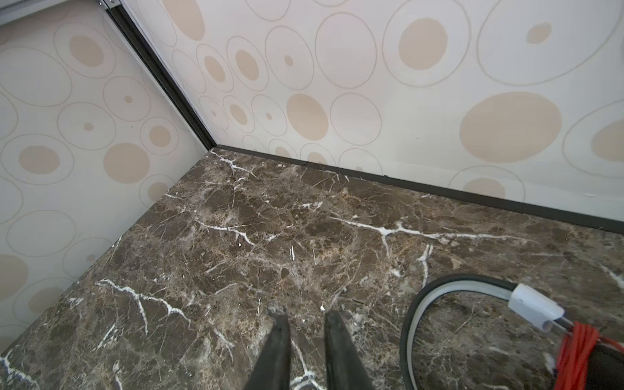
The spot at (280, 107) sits fifty-one centimetres from the camera.
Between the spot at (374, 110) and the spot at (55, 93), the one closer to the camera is the spot at (374, 110).
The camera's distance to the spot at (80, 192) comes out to fifty-five centimetres.
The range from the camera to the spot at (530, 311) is twenty-three centimetres.
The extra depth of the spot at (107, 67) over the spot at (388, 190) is twelve centimetres.
